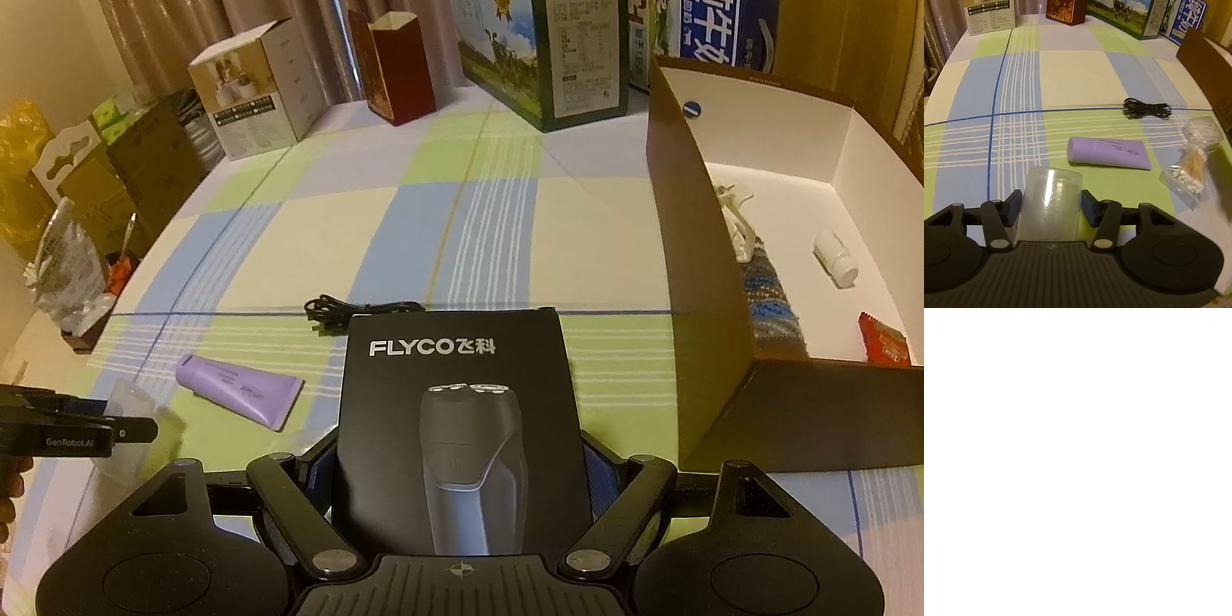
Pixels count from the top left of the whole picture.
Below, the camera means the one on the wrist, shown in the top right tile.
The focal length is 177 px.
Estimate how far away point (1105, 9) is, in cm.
41.0
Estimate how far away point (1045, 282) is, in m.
0.04
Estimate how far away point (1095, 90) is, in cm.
27.0
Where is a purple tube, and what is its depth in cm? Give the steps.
Location: (1108, 153)
Opposite edges: (1108, 166), (1111, 138)
Apparent span = √((1111 - 1108)² + (166 - 138)²) = 28 px
Actual span ≈ 3.2 cm
Depth = focal length × actual span / apparent span = 177 × 3.2 / 28 = 20.2 cm
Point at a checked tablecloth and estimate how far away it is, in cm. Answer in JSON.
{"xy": [1019, 94], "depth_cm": 25.9}
